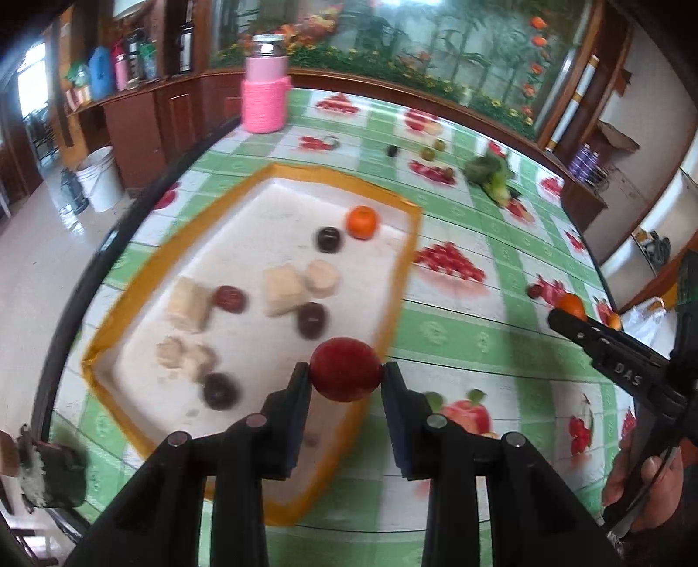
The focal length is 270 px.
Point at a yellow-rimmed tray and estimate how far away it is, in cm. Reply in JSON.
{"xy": [265, 223], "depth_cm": 26.4}
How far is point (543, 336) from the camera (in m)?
0.26
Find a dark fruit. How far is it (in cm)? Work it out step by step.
Location: (345, 370)
Edges: (309, 369), (382, 369)
Apparent size = 382 - 309 = 73 px
Physical size ≈ 3.1 cm
Distance = focal length · physical size / apparent size = 270 · 3.1 / 73 = 11.5 cm
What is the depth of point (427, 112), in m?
0.95
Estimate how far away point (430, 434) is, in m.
0.07
